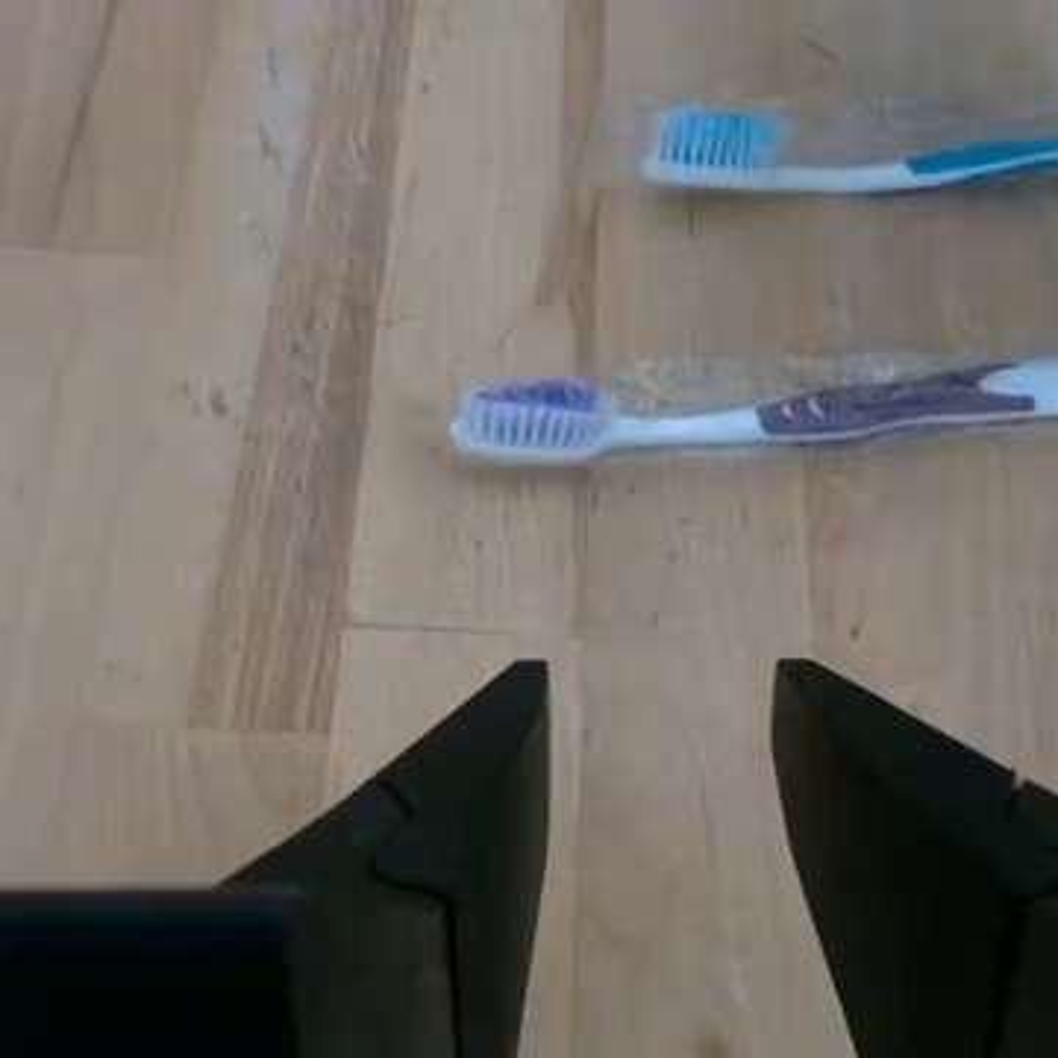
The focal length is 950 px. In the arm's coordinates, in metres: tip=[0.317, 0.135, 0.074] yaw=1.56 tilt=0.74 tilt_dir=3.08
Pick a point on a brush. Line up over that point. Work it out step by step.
Brush: at (548, 421)
Where the gripper would land: (609, 781)
Gap right in the picture ~ -0.012 m
Gap up in the picture ~ 0.069 m
Picture right, in the arm's axes = (cos(yaw), sin(yaw)) = (cos(1.56), sin(1.56)) = (0.011, 1.000)
Picture up, in the arm's axes = (-sin(yaw), cos(yaw)) = (-1.000, 0.011)
Move = gap right * picture right + gap up * picture up = -0.012 * (0.011, 1.000) + 0.069 * (-1.000, 0.011) = (-0.069, -0.011) m
Target = tip + move = (0.317, 0.135) + (-0.069, -0.011) = (0.248, 0.124) m
Distance to move = sqrt((-0.069)**2 + (-0.011)**2) = 0.070 m
Lined up already (within 0.02 m)? 0.070 >= 0.02, so no
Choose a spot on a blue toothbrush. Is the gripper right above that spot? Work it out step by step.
Blue toothbrush: at (718, 148)
Where the gripper would land: (609, 781)
Gap right in the picture ~ 0.028 m
Gap up in the picture ~ 0.147 m
Picture right, in the arm's axes = (cos(yaw), sin(yaw)) = (cos(1.56), sin(1.56)) = (0.011, 1.000)
Picture up, in the arm's axes = (-sin(yaw), cos(yaw)) = (-1.000, 0.011)
Move = gap right * picture right + gap up * picture up = 0.028 * (0.011, 1.000) + 0.147 * (-1.000, 0.011) = (-0.147, 0.030) m
Target = tip + move = (0.317, 0.135) + (-0.147, 0.030) = (0.170, 0.165) m
Distance to move = sqrt((-0.147)**2 + 0.030**2) = 0.150 m
Lined up (within 0.02 m)? 0.150 >= 0.02, so no
